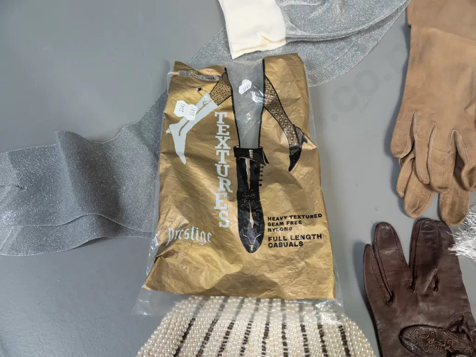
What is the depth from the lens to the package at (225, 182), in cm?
37.2
